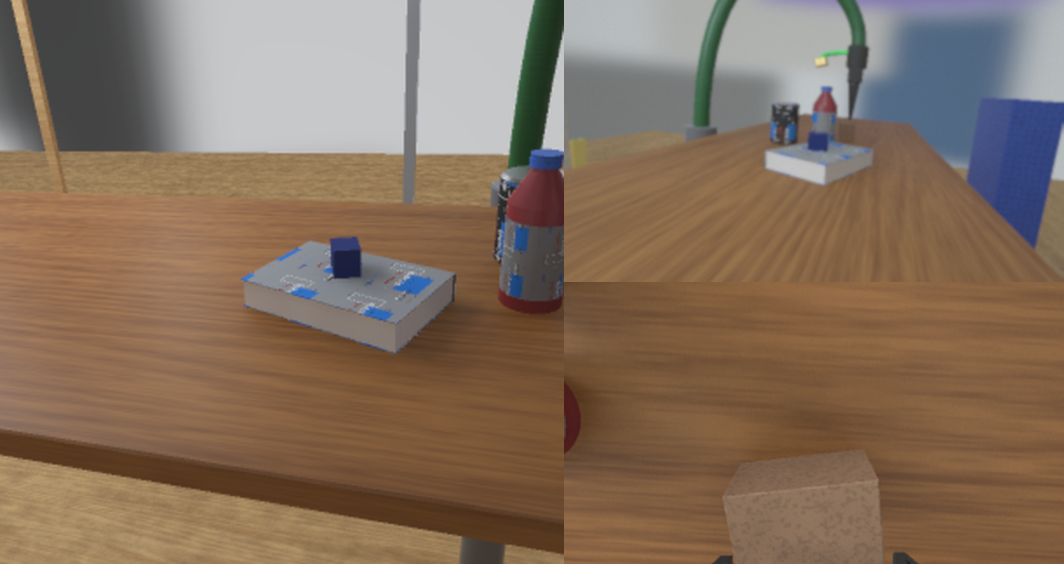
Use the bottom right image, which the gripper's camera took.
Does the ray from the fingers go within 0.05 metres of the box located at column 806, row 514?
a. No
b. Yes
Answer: b
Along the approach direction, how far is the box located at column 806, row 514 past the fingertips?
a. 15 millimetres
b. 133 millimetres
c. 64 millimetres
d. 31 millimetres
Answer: a
